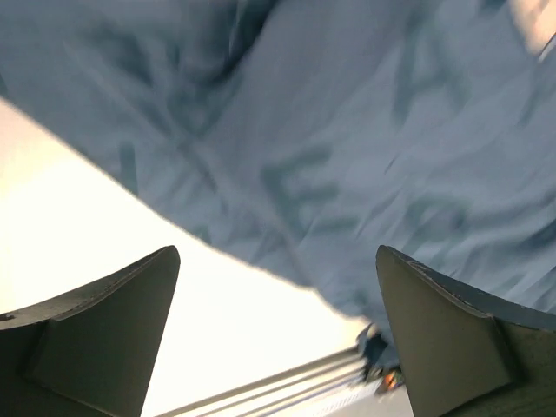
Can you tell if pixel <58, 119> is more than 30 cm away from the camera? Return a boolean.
False
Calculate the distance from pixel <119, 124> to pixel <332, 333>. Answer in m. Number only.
0.414
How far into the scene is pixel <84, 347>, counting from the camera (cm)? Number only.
8.0
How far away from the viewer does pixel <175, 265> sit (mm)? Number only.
146
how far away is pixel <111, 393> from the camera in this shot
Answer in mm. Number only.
92
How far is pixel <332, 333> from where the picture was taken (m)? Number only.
0.509
